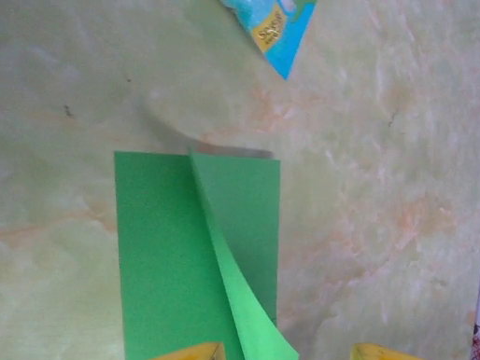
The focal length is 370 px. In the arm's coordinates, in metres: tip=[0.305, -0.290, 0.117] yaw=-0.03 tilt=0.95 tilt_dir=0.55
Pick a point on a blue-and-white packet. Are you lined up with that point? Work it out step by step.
Blue-and-white packet: at (274, 28)
Spot straight below the gripper: (114, 281)
Offset right in the picture: about 0.075 m
Offset up in the picture: about 0.129 m
Picture right, in the arm's axes = (cos(yaw), sin(yaw)) = (cos(-0.03), sin(-0.03)) = (1.000, -0.030)
Picture up, in the arm's axes = (-sin(yaw), cos(yaw)) = (0.030, 1.000)
Move = offset right * picture right + offset up * picture up = 0.075 * (1.000, -0.030) + 0.129 * (0.030, 1.000) = (0.079, 0.127) m
Target = tip + move = (0.305, -0.290) + (0.079, 0.127) = (0.384, -0.163) m
Length of the move = sqrt(0.079^2 + 0.127^2) = 0.150 m
Lined up (within 0.02 m)? 0.150 >= 0.02, so no
